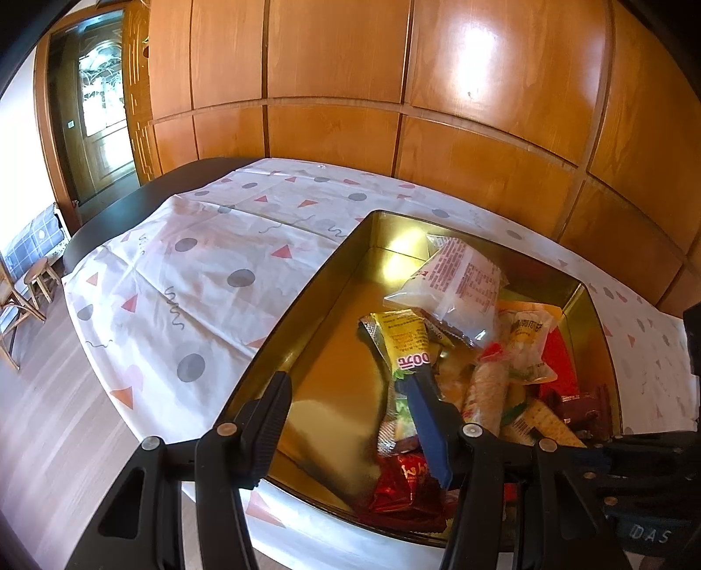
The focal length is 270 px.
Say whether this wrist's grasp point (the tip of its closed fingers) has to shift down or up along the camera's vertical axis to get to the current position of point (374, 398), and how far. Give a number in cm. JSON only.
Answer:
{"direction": "down", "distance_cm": 3.4}

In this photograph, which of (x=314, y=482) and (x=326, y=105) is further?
(x=326, y=105)

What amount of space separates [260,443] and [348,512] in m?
0.107

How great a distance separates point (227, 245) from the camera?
0.303m

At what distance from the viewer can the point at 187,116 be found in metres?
0.674

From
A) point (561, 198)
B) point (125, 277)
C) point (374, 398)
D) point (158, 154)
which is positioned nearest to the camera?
point (374, 398)

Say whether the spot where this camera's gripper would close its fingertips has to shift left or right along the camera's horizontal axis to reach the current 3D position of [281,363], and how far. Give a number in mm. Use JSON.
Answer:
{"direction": "left", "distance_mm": 49}

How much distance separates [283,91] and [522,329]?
0.714 meters

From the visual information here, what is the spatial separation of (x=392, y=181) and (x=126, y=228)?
0.530 m

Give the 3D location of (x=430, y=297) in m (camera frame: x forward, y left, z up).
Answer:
(0.203, -0.064, 0.006)

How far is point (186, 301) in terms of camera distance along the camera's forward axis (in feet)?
0.791

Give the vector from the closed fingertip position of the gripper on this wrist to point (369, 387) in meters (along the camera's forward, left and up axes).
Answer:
(0.066, -0.017, -0.027)

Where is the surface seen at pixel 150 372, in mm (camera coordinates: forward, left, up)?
(186, 175, -59)

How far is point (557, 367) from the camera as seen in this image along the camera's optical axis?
0.192 meters

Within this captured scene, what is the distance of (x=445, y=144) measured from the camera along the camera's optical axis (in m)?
0.442

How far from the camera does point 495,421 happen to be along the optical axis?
5.38 inches

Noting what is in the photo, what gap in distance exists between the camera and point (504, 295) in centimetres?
27.3

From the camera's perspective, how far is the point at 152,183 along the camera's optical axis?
0.525m

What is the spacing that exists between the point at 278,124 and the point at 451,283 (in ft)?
2.134

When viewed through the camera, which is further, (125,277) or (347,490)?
(125,277)

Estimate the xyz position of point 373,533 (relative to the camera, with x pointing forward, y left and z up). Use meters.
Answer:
(0.124, -0.016, -0.144)

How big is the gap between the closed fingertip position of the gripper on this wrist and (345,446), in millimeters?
69

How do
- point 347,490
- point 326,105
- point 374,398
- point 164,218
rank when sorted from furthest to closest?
point 326,105
point 164,218
point 374,398
point 347,490

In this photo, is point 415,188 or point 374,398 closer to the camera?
point 374,398

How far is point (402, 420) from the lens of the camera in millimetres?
143

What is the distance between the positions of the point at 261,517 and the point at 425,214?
0.420 metres
